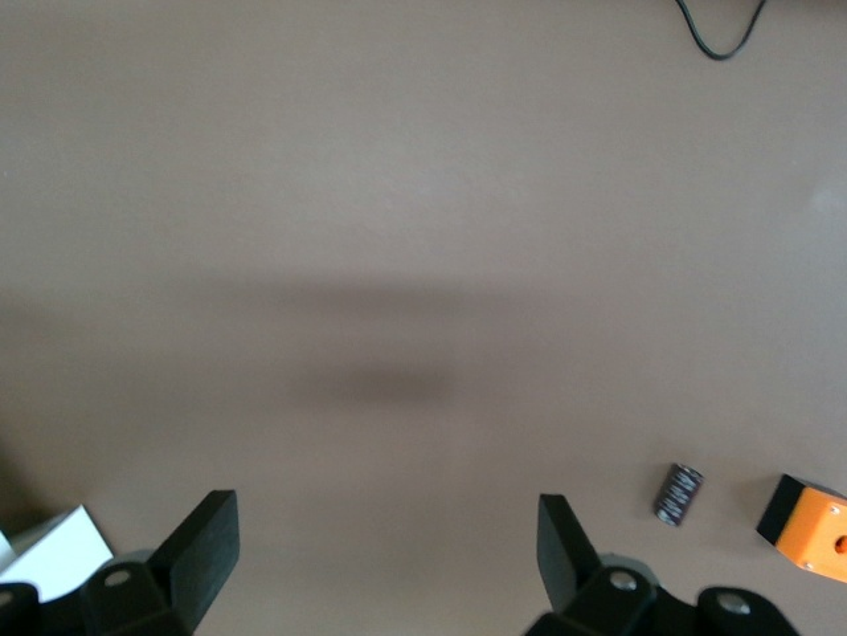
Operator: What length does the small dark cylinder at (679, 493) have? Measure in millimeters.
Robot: 67 millimeters
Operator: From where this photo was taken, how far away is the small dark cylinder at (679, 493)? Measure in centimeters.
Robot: 54.9 centimeters
